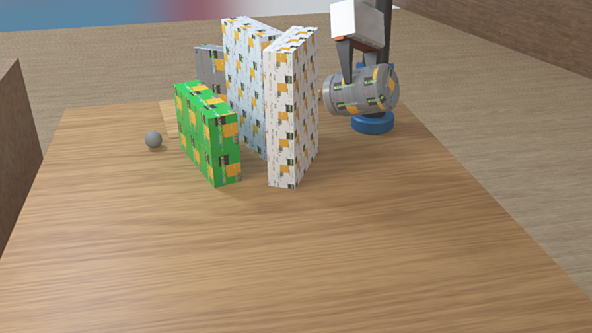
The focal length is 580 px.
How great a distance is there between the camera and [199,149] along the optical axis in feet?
3.952

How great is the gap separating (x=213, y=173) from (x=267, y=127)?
0.148 metres

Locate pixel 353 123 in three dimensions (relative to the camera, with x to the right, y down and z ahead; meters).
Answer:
(0.141, -0.105, 1.406)

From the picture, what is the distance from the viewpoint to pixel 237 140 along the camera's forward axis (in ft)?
3.789

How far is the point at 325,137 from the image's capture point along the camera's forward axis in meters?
1.385

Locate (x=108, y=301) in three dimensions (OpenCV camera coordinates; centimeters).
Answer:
(-28.6, 20.6, 87.8)

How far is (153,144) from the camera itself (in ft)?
4.341

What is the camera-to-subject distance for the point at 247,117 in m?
1.296

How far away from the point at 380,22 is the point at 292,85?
0.713 ft

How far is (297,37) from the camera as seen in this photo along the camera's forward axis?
1122 millimetres

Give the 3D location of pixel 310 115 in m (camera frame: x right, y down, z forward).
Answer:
(0.030, -0.107, 1.209)

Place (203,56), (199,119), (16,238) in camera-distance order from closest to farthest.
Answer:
(16,238) < (199,119) < (203,56)

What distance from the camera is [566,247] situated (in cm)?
232.8

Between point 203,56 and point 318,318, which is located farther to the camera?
point 203,56

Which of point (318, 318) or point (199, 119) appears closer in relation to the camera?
point (318, 318)

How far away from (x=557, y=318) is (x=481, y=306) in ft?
0.342

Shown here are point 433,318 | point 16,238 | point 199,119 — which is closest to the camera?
point 433,318

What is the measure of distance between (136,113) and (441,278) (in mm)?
956

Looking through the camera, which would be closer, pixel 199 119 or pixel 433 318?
pixel 433 318

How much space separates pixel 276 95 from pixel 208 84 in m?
0.491

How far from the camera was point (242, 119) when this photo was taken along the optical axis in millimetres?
1325

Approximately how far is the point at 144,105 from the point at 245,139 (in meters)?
0.400

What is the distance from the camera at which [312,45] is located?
1160 mm
